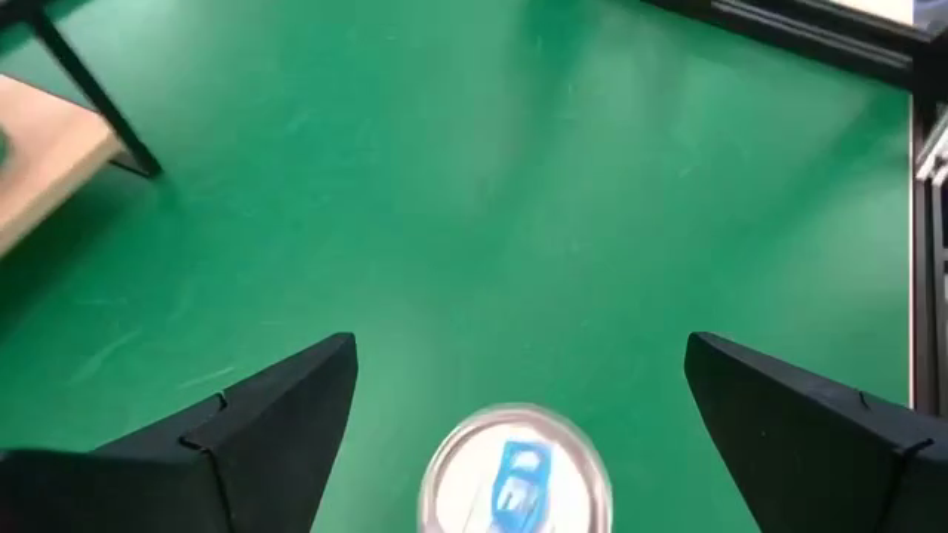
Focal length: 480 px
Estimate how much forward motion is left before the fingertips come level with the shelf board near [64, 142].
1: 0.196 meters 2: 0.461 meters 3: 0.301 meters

1

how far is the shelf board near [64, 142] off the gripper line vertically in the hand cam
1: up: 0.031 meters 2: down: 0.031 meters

1

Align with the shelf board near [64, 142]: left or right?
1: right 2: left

2

